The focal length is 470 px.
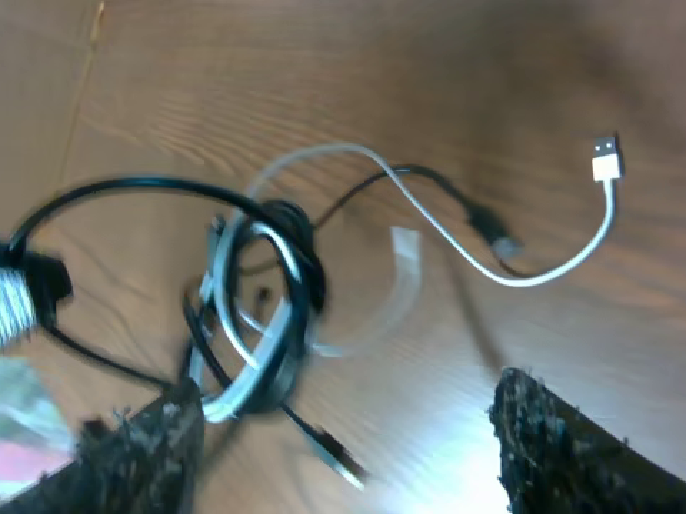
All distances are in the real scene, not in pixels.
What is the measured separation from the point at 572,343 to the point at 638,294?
0.148 feet

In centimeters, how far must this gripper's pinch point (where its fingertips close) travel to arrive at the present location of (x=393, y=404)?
26.9

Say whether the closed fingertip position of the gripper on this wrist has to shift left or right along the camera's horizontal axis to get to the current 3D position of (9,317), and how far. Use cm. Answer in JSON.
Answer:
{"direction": "left", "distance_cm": 9.5}

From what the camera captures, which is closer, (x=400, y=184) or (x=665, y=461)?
(x=665, y=461)

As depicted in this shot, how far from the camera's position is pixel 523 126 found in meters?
0.311

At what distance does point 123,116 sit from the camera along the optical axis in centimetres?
69.9

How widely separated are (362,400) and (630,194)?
9.25 inches

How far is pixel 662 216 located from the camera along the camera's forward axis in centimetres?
25.7

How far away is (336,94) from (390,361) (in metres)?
0.242

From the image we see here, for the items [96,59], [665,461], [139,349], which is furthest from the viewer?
[96,59]

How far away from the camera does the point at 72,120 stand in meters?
0.825

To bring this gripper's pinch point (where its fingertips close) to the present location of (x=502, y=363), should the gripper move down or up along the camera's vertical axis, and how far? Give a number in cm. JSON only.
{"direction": "down", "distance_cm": 3.5}

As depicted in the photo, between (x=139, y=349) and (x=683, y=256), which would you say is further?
(x=139, y=349)

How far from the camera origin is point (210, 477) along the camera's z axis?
0.476 metres

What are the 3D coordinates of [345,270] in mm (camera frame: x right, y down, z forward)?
(2, 11, 394)

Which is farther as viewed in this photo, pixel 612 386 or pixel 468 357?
pixel 468 357

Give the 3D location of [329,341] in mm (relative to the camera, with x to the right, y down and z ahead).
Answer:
(-12, 72, 396)

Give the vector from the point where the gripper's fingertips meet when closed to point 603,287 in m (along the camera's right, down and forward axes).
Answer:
(0.153, -0.017, 0.176)

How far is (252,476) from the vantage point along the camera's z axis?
0.437m

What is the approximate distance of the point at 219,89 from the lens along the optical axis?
545 mm

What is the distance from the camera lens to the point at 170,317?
0.557 meters

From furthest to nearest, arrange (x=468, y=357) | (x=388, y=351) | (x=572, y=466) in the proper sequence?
1. (x=388, y=351)
2. (x=468, y=357)
3. (x=572, y=466)

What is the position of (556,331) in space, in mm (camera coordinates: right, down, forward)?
(131, 46, 284)

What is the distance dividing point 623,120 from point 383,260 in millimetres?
185

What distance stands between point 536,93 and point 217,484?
17.90 inches

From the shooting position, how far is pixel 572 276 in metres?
0.282

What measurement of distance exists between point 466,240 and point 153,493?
28.0 cm
